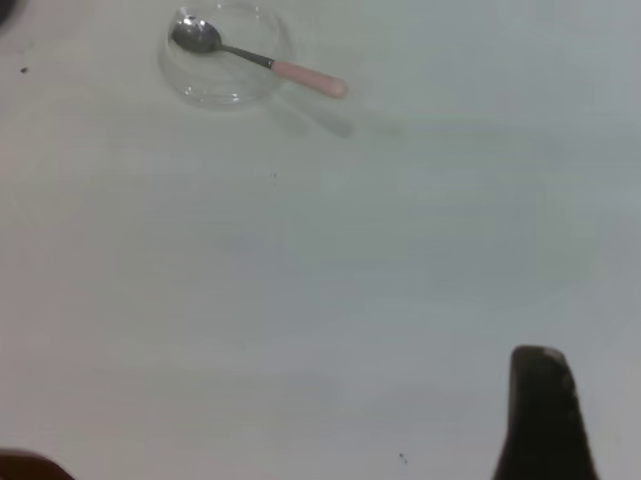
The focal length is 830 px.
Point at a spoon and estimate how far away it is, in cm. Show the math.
Position in the image: (194, 33)
Edges: (173, 26), (341, 98)
Apparent size = √((341 - 173)² + (98 - 26)²) = 183 px
True size ≈ 12.8 cm
Distance = focal length · true size / apparent size = 830 · 12.8 / 183 = 58.1 cm
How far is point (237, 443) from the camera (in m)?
0.44
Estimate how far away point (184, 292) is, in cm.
47.6
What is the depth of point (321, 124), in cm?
53.3
